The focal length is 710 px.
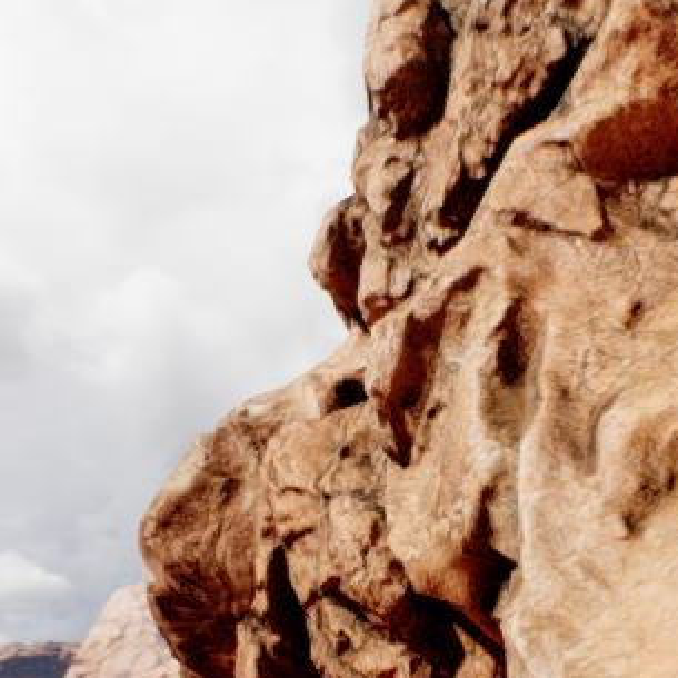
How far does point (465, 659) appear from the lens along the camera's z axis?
1182 centimetres

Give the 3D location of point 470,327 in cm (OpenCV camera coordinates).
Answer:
(220, -13, 1188)

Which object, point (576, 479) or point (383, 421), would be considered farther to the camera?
point (383, 421)

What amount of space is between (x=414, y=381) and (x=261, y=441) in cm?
1549

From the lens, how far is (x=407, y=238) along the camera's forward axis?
1827cm

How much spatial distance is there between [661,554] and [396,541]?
17.3 feet

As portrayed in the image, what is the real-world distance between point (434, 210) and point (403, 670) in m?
10.2

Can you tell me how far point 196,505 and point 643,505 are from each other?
22720 mm

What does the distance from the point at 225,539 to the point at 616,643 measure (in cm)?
2201

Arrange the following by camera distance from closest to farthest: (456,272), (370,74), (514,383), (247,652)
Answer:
(514,383) < (456,272) < (247,652) < (370,74)

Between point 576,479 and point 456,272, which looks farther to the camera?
point 456,272

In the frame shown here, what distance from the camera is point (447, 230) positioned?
16.8m

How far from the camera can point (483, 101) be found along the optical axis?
666 inches

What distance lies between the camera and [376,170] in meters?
18.5

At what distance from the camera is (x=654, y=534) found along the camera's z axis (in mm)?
7513

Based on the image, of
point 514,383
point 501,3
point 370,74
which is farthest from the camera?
point 370,74

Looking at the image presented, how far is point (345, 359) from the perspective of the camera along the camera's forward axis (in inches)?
997

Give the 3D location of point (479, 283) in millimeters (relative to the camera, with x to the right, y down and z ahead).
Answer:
(2370, -864, 12073)

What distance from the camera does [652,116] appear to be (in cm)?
1386

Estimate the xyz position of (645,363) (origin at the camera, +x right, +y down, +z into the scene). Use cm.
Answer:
(437, 35, 980)

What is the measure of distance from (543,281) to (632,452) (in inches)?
172

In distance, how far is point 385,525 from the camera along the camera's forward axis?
12.9 metres
